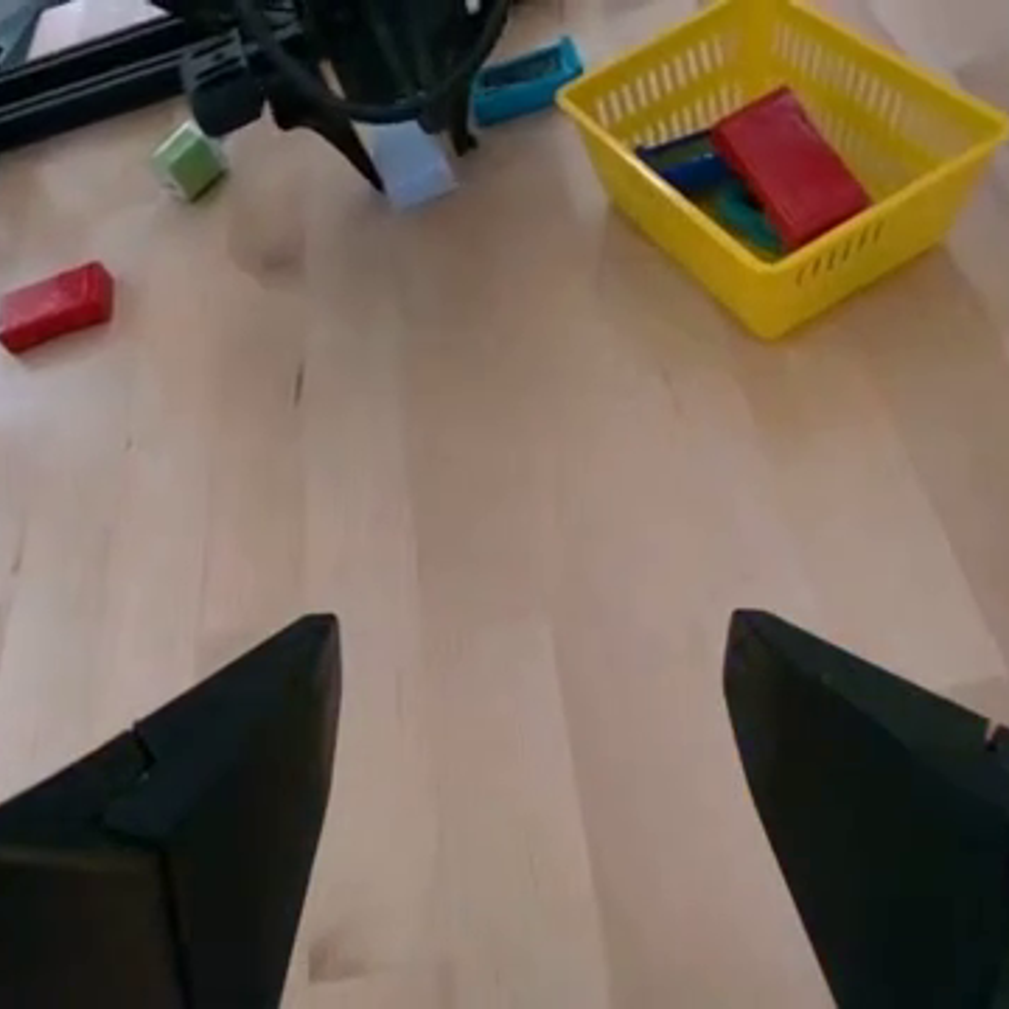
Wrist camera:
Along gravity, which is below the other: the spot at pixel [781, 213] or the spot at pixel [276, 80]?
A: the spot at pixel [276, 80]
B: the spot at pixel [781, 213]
B
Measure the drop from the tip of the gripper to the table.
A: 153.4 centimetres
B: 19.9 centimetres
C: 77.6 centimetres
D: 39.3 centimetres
B
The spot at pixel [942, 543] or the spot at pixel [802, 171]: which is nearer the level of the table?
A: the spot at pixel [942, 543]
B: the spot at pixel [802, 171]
A
